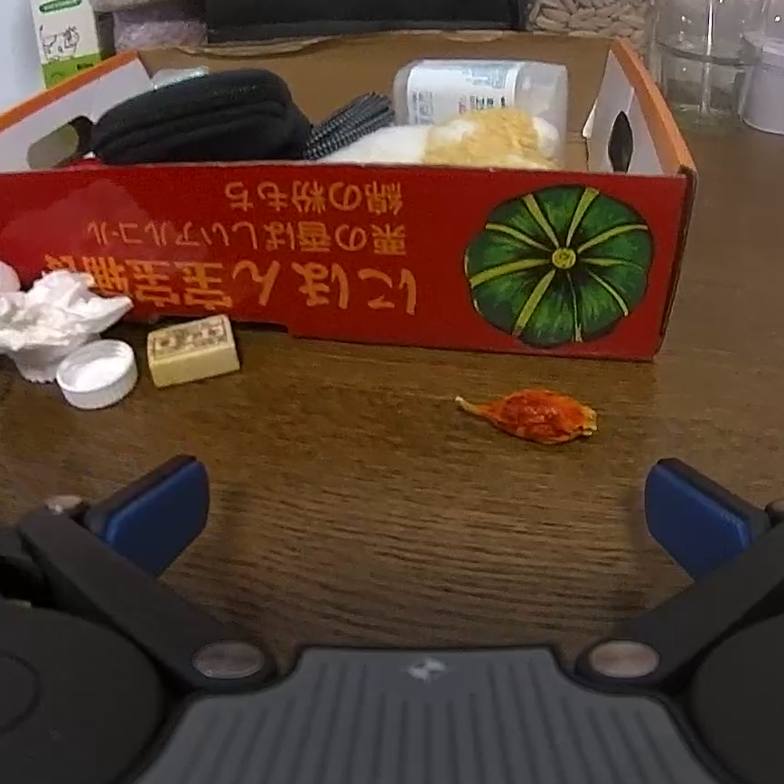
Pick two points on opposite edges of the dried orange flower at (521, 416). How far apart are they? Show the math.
Real size ≈ 3.9 cm
Endpoints: (472, 416), (596, 416)
Size in the image = 596 - 472 = 124 px
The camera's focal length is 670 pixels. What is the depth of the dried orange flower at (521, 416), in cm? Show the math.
Depth = focal length * real size / size in the image = 670 * 3.9 / 124 = 21.1 cm
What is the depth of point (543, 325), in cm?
22.5
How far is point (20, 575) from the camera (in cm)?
7.2
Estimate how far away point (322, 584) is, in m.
0.159
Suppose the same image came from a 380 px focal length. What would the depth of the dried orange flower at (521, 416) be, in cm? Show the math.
Depth = focal length * real size / size in the image = 380 * 3.9 / 124 = 12.0 cm
